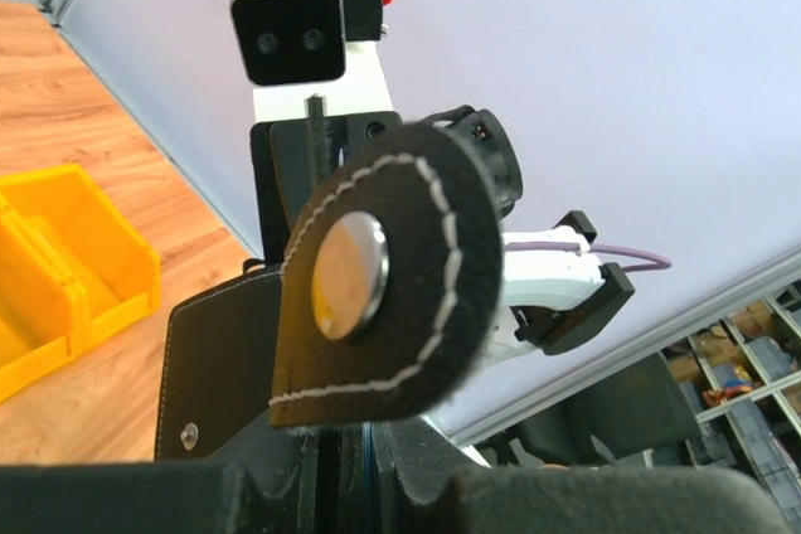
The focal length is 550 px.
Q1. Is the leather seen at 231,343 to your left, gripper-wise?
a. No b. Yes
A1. b.

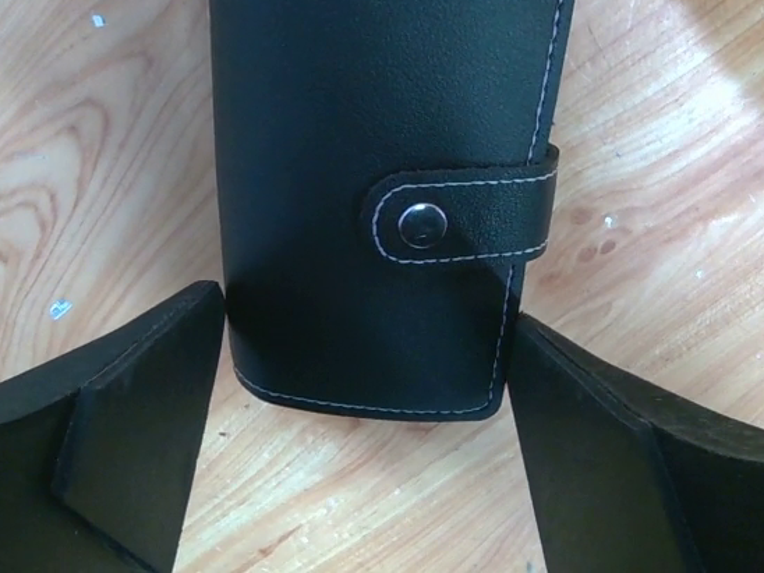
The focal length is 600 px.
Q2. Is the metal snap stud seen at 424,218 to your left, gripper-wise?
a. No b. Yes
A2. a.

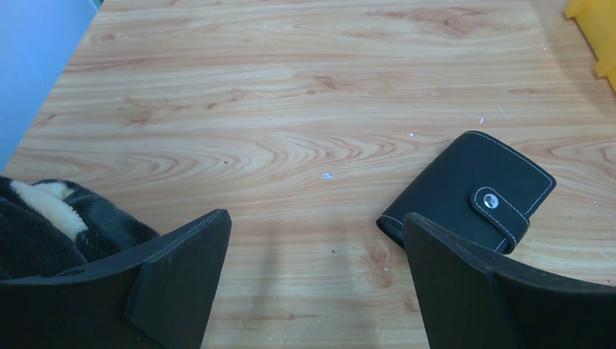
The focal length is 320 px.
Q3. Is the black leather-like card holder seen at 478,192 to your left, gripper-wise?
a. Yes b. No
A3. b.

